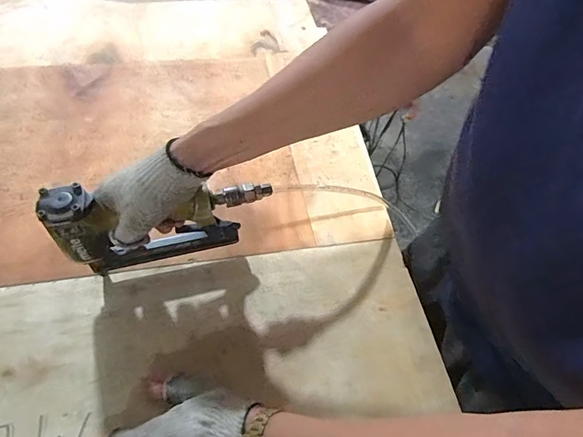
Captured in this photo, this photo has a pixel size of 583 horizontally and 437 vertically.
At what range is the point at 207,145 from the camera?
0.397 meters

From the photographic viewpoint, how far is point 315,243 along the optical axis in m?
0.574

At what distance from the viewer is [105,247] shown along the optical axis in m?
0.465

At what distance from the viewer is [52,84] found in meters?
0.726

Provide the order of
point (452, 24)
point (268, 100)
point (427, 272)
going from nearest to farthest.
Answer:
point (452, 24), point (268, 100), point (427, 272)

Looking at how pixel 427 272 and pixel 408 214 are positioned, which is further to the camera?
pixel 408 214

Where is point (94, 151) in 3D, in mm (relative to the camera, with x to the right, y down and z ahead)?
(-298, -102, 643)

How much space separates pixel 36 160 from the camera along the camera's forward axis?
2.029 ft

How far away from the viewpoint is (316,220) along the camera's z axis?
0.595 metres

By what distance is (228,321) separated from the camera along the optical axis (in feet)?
1.655

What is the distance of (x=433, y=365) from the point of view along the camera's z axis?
482 mm

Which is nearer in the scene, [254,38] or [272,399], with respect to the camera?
[272,399]

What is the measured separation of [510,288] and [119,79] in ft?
2.362

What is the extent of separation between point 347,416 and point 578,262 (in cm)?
32.1

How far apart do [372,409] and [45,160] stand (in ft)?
1.831

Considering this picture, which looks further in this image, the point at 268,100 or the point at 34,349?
the point at 34,349

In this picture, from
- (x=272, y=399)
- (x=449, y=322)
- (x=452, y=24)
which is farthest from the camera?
(x=449, y=322)

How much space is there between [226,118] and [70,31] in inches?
24.51

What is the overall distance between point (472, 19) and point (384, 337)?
1.145ft

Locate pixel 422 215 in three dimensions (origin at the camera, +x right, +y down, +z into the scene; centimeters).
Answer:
(50.6, -1.1, 159.8)

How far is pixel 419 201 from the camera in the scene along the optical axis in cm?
162.5

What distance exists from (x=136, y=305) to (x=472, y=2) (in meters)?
0.459

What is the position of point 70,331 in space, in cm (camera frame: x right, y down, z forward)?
(-25.1, 12.9, 48.3)
